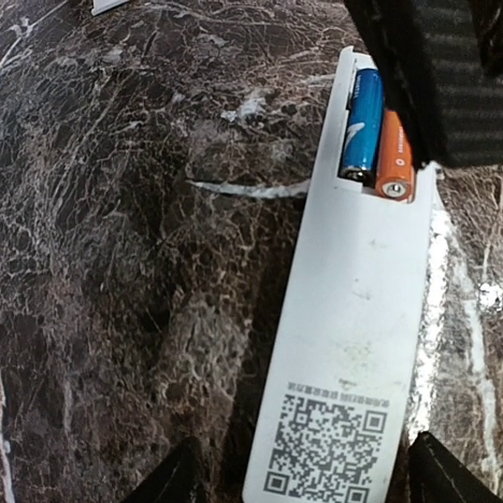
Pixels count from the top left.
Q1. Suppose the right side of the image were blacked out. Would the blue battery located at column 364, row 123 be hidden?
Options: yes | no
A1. yes

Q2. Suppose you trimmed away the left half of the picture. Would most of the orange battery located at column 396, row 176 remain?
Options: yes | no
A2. yes

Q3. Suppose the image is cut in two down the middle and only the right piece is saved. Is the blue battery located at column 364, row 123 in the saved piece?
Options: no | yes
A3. yes

